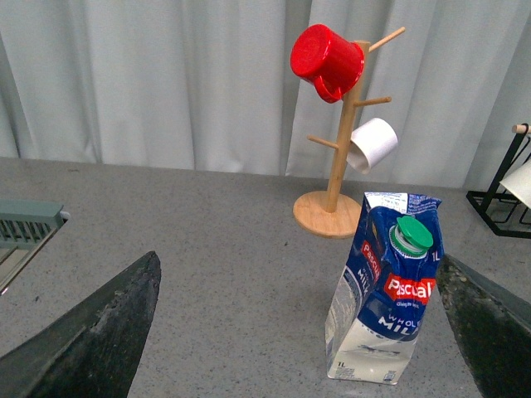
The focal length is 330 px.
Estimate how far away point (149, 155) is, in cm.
71.4
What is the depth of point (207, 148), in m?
0.707
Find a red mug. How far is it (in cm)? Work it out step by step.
Pixel: (325, 60)
Edge pixels: (300, 35), (353, 84)
Span in the image = sqrt((353 - 300)**2 + (84 - 35)**2) = 72 px
Physical span ~ 9.2 cm
Distance = focal length * physical span / span in the image = 330 * 9.2 / 72 = 42.2 cm
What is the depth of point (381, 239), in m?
0.265
